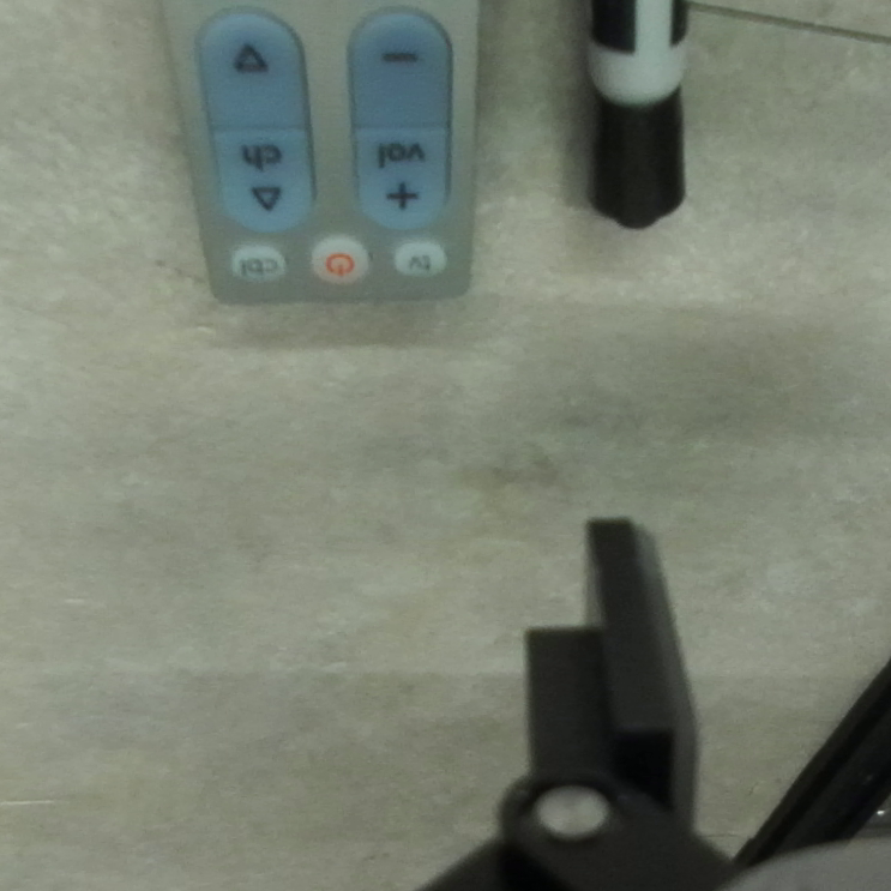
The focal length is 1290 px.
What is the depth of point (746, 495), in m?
0.324
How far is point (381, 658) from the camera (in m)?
0.359
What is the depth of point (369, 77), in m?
0.199
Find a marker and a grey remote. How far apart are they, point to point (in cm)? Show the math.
Marker: at (640, 79), depth ≈ 21.3 cm
Grey remote: at (329, 149), depth ≈ 20.9 cm
Offset across the image ≈ 5.2 cm
Depth offset = 21.3 - 20.9 = 0.4 cm
Distance = sqrt(offset across the image^2 + depth offset^2) = sqrt(5.2^2 + 0.4^2) = 5.2 cm
